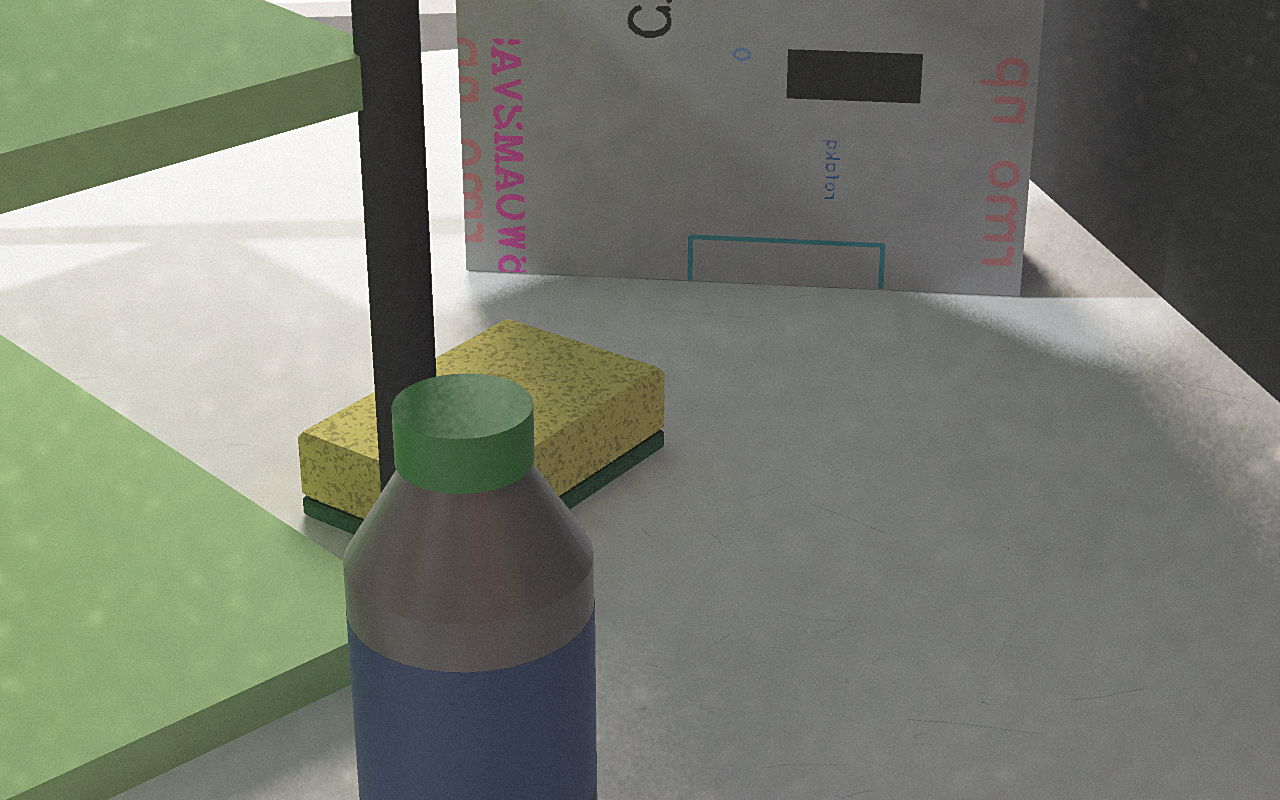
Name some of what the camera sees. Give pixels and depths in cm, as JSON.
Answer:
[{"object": "bottle", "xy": [471, 610], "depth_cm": 47.2}]

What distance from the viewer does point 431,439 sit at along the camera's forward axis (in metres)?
0.47

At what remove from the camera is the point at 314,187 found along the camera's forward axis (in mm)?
909

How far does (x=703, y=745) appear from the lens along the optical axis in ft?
1.89

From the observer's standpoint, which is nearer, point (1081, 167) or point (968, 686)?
point (968, 686)

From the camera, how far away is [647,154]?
80.6 centimetres

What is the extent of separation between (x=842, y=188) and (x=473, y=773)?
14.45 inches

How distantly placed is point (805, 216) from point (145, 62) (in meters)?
0.33

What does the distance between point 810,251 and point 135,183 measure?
0.28 metres

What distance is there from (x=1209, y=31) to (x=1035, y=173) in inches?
6.23

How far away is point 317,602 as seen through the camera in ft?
2.00

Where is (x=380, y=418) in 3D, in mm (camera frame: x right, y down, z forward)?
(-66, 5, 575)

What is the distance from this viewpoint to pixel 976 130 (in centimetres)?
78.8

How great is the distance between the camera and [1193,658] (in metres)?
0.61

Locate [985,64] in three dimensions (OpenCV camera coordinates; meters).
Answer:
(0.119, -0.115, 0.777)

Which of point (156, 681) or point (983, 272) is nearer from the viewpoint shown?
point (156, 681)

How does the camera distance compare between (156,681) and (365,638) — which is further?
(156,681)

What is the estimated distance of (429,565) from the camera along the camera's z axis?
1.553 feet
